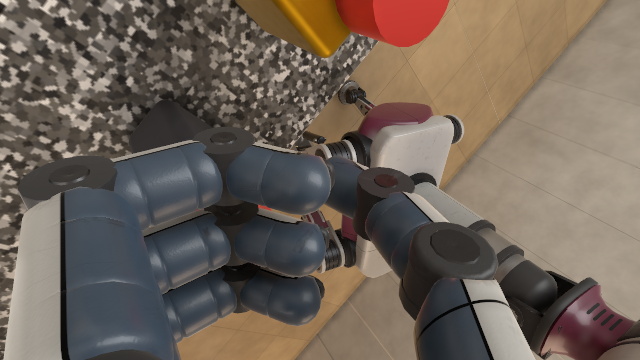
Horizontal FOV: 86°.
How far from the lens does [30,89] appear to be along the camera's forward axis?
0.179 m

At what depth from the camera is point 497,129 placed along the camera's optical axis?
2088 mm

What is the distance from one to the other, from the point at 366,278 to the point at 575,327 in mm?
1624

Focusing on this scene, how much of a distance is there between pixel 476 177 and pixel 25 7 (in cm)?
215.6

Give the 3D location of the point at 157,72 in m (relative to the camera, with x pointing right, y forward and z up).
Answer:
(-0.097, 0.206, 0.064)

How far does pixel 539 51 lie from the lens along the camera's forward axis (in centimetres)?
193.0

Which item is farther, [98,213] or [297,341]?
[297,341]

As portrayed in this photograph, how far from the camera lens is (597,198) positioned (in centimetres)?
165.0

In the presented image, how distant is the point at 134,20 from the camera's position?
18.7 cm

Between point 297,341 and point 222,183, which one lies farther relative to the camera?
point 297,341

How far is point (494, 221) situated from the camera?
73.83 inches

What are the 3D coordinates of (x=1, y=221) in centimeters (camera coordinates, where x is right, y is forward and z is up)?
(-18.7, 20.2, -2.4)

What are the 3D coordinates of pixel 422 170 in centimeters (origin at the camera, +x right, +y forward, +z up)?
(27.7, 93.1, 2.6)

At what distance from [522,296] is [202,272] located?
750mm

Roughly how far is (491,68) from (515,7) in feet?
0.938

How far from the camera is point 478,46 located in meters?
1.645

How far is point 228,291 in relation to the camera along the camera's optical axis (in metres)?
0.109

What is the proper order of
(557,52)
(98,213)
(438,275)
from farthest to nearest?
(557,52) → (438,275) → (98,213)

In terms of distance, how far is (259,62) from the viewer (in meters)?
0.235

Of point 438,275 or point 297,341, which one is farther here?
point 297,341

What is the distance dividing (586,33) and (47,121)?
263.9 cm

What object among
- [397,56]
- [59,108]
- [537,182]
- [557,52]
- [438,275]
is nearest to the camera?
[438,275]

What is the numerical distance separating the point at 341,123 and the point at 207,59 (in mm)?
1244
